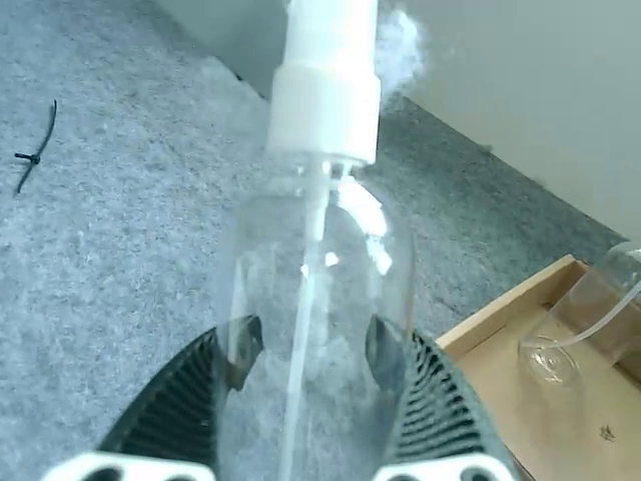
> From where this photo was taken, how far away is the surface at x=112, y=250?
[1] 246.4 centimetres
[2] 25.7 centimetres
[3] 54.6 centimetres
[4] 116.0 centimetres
[2]
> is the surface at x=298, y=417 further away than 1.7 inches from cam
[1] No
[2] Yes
[2]
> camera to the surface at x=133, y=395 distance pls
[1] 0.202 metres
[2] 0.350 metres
[1]
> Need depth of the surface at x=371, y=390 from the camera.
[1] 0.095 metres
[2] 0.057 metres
[1]
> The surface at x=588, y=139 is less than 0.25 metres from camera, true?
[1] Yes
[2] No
[2]
